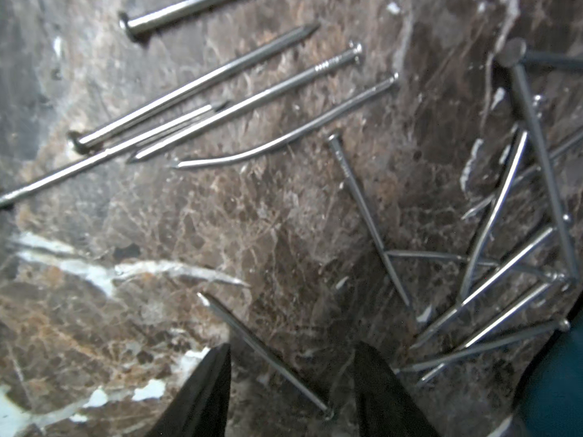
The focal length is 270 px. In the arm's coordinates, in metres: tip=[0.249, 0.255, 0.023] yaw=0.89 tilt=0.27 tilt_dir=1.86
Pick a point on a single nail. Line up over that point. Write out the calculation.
Single nail: pixel (266, 352)
Where the gripper would land: (286, 333)
Error right in the picture ≈ -0.007 m
Error up in the picture ≈ -0.007 m
Picture right, in the arm's axes = (cos(yaw), sin(yaw)) = (cos(0.89), sin(0.89)) = (0.629, 0.777)
Picture up, in the arm's axes = (-sin(yaw), cos(yaw)) = (-0.777, 0.629)
Move = error right × picture right + error up × picture up = -0.007 × (0.629, 0.777) + (-0.007) × (-0.777, 0.629) = (0.001, -0.010) m
Goal = tip + move = (0.249, 0.255) + (0.001, -0.010) = (0.250, 0.245) m
Length of the move = √(0.001² + (-0.010)²) = 0.010 m
Lined up before the move (within 0.02 m)? 0.010 < 0.02, so yes
